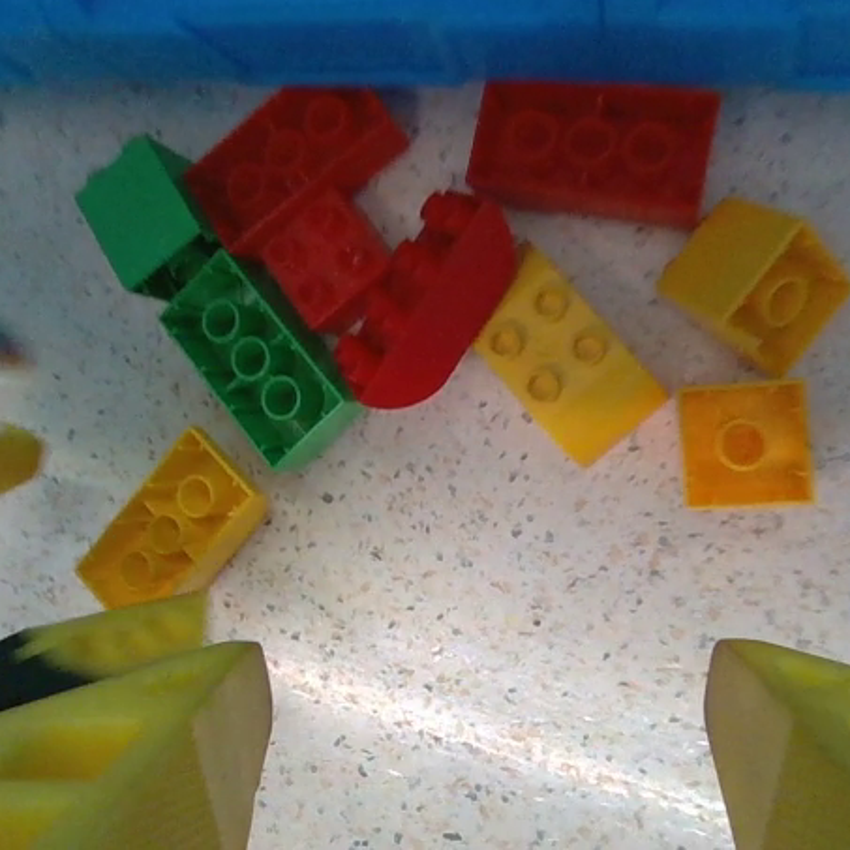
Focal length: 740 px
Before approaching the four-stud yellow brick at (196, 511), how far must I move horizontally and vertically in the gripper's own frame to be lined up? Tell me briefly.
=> Go 8.8 cm to the left and 5.7 cm down.
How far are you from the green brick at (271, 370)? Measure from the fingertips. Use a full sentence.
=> The green brick at (271, 370) lies roughly 15.0 cm from the fingertips.
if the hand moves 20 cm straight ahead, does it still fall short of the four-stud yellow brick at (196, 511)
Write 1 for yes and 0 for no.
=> 0
